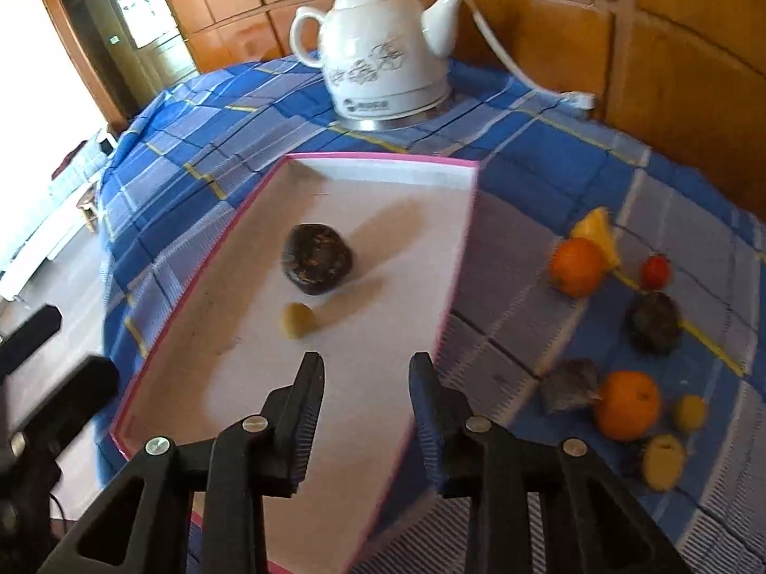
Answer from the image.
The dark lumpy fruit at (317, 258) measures 4.9 centimeters across.
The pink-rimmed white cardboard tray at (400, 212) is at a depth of 26.0 centimeters.
